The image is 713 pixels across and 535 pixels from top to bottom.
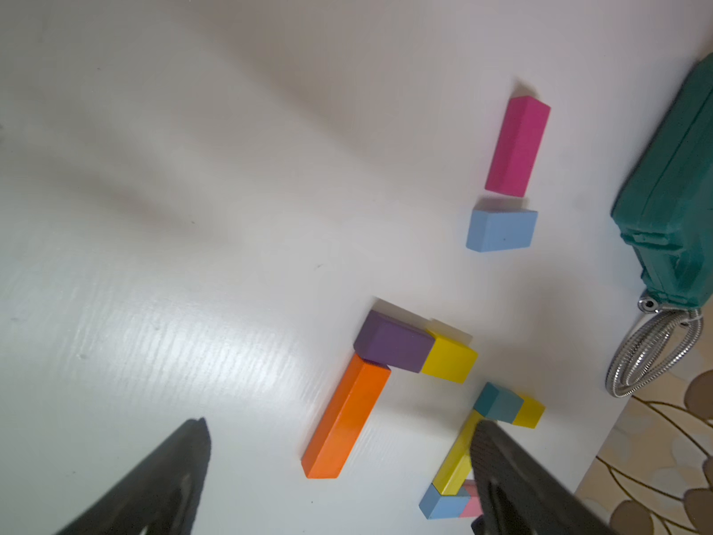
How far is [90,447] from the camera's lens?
0.476 ft

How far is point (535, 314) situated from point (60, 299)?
37.3 centimetres

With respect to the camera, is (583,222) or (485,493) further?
(583,222)

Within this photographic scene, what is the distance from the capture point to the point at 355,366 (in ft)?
0.684

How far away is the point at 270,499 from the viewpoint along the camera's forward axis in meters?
0.216

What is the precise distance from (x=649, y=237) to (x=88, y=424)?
48.1 cm

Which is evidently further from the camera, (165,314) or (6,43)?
(165,314)

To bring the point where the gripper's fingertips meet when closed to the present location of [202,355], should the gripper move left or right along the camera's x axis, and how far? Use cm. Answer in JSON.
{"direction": "left", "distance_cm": 8.0}

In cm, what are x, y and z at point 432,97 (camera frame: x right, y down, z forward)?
(4.6, -9.7, 18.4)

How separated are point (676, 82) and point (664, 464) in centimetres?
62.6

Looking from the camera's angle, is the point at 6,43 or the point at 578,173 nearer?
the point at 6,43

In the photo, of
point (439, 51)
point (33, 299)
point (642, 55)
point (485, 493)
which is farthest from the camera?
point (642, 55)

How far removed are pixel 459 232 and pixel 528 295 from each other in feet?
0.424

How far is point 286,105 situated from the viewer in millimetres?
145

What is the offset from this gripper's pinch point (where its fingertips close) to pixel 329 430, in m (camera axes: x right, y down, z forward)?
(-0.014, 0.056, 0.113)

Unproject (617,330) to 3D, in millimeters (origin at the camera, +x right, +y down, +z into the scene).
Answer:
(375, 85, 452)

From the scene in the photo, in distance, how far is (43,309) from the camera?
12.0 cm

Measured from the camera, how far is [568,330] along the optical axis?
0.372m

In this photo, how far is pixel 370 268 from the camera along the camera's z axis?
0.653 feet

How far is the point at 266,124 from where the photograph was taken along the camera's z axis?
0.143m

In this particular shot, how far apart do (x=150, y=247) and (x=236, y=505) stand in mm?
176

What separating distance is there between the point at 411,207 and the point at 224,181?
11.7 cm

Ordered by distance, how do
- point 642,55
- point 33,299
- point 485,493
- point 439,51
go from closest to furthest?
point 485,493
point 33,299
point 439,51
point 642,55

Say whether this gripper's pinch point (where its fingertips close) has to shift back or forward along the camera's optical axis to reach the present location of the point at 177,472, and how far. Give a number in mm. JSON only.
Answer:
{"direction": "back", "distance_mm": 20}

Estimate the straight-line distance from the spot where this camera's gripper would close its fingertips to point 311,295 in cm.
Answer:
9.7

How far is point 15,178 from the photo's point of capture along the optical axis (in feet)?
0.346

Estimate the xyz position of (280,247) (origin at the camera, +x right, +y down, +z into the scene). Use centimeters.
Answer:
(-4.3, -1.0, 16.4)
